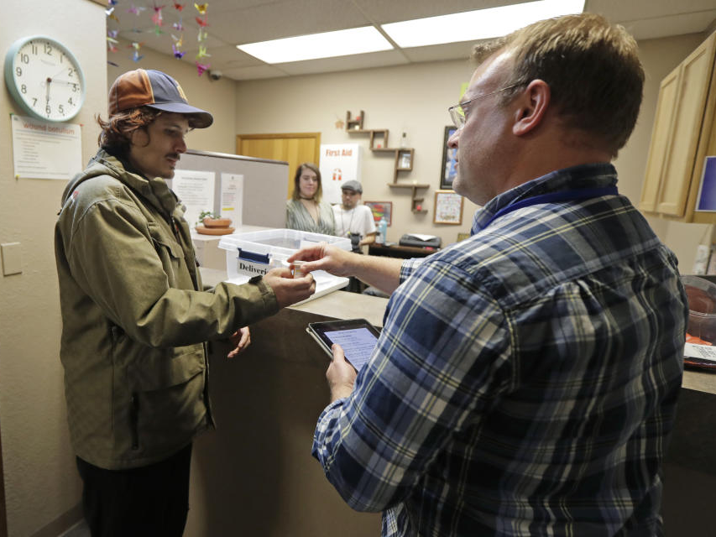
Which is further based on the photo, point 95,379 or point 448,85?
point 448,85

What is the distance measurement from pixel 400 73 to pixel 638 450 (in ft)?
16.0

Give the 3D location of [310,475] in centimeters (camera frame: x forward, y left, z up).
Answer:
(130, 14, -63)

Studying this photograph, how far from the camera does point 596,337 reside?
49cm

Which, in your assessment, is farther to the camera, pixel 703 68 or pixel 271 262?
pixel 703 68

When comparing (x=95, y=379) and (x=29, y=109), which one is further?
(x=29, y=109)

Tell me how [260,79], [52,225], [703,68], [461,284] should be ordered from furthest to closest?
1. [260,79]
2. [703,68]
3. [52,225]
4. [461,284]

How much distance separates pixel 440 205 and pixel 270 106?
2630 mm

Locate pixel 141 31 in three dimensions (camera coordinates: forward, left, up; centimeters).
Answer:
(397, 205, 224)

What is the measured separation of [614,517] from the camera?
57cm

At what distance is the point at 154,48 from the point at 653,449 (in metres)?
5.35

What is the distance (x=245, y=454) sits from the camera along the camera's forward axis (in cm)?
141

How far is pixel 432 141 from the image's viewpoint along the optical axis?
480 centimetres

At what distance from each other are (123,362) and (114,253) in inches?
11.4

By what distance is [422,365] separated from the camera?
0.50 metres

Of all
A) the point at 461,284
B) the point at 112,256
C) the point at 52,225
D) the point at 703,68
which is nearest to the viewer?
the point at 461,284

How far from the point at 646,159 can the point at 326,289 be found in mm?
3968

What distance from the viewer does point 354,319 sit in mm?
1051

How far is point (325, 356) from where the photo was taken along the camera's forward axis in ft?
3.89

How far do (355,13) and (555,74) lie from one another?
3349 mm

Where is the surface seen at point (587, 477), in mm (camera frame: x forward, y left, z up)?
(558, -292, -267)

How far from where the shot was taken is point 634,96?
56 cm

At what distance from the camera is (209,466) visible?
1.50 metres
